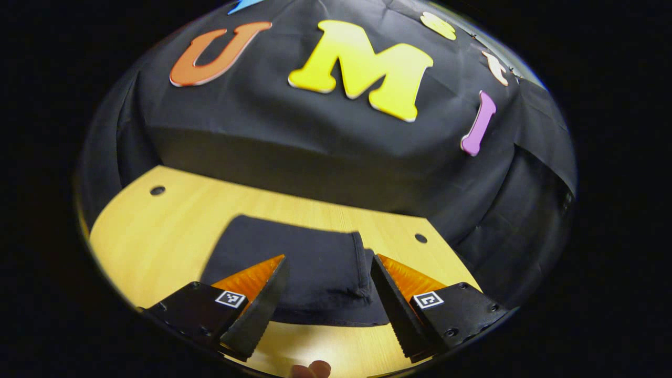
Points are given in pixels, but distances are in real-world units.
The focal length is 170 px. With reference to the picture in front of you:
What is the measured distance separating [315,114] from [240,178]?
0.911 ft

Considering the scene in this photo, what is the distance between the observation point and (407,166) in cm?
46.2

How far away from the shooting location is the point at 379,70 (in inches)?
11.64

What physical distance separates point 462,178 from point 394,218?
1.162 feet

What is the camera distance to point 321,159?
0.414 m

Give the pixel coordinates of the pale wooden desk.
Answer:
(174, 231)

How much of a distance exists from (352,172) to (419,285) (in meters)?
0.388

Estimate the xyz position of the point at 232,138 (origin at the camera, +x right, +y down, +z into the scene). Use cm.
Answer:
(-25.3, -15.4, 33.9)

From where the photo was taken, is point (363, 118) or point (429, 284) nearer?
point (429, 284)

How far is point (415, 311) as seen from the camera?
60mm

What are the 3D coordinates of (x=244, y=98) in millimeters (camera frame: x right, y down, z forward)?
(-213, -251, 293)

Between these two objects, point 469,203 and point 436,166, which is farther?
point 469,203

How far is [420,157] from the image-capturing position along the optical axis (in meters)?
0.451

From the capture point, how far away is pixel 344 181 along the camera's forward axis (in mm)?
462

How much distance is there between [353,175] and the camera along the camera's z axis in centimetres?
45.4

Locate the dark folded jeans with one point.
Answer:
[315, 273]

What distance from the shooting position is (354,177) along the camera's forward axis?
0.458 meters

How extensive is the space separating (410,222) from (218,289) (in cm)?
61.6

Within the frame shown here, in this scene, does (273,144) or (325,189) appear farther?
(325,189)
